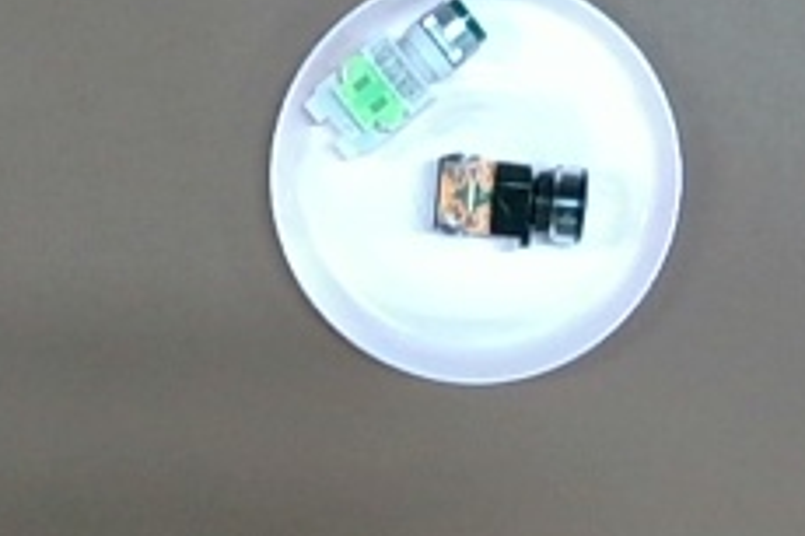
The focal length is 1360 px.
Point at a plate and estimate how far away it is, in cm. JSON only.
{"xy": [561, 92], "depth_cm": 61.5}
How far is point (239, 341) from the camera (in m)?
0.64
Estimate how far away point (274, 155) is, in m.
0.61
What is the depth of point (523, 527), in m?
0.65
